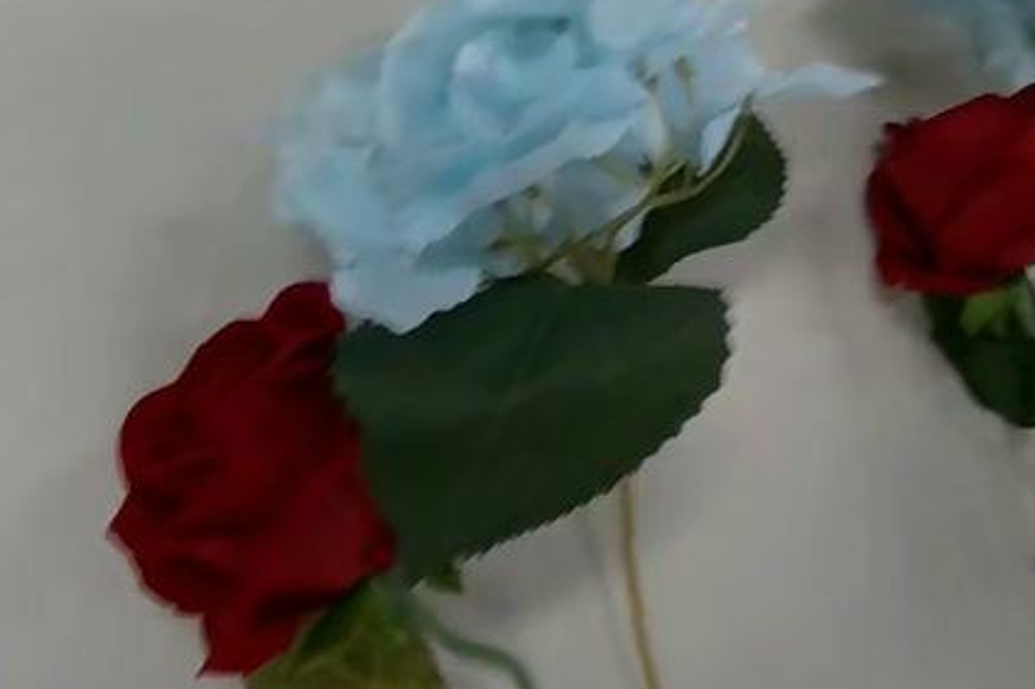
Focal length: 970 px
(1) After turning this image 90 degrees to the right, is the small red artificial rose near (251,494) in the bottom or top half?
Solution: Top
(2) From the camera's view, a person staring at the small red artificial rose near (251,494) hears 'look at the hydrangea near (550,82)'. Which way do they turn, right or left?
Solution: Right
